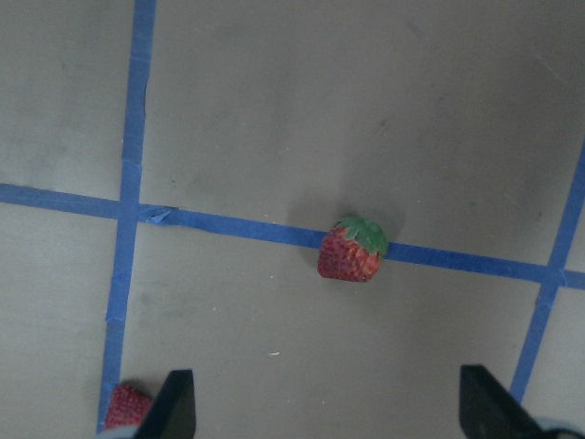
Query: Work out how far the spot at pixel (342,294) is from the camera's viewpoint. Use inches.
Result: 9.6 in
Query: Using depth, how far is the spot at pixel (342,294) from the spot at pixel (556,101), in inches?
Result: 5.9 in
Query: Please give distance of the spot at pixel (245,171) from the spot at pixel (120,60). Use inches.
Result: 3.2 in
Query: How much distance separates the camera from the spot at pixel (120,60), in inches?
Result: 8.3 in
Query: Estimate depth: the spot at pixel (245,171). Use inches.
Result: 8.9 in
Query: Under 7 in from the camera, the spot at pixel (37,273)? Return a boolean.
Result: false
